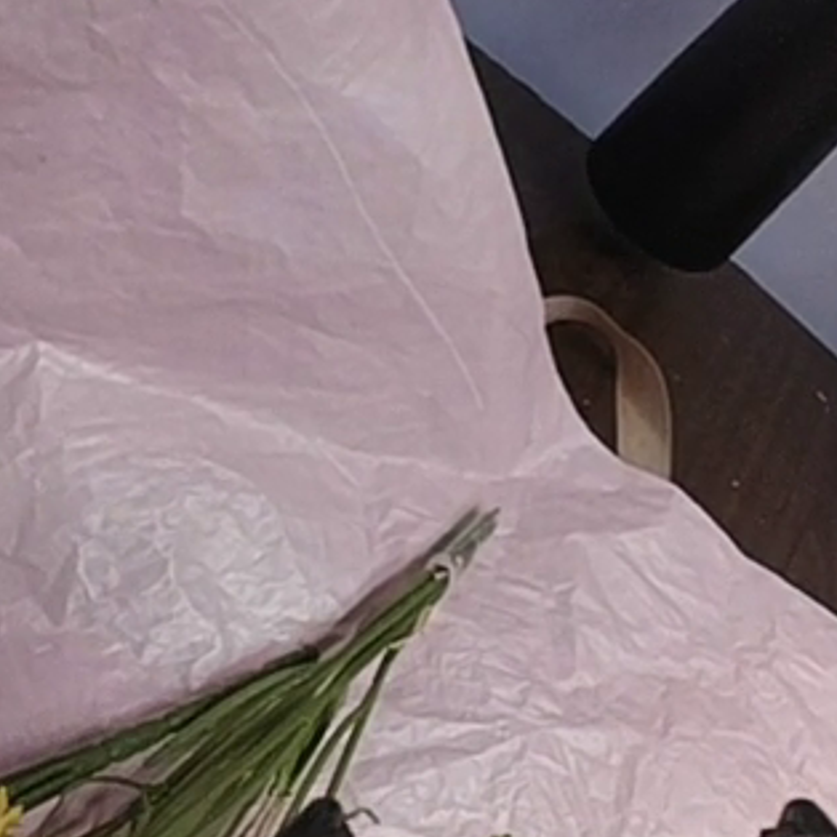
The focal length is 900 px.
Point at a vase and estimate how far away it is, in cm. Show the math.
Location: (747, 113)
Endpoints: (710, 28), (833, 151)
Apparent size = √((833 - 710)² + (151 - 28)²) = 174 px
True size ≈ 8.8 cm
Distance = focal length · true size / apparent size = 900 · 8.8 / 174 = 45.5 cm
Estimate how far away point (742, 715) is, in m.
0.313
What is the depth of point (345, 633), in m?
0.243
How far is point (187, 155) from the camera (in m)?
0.186
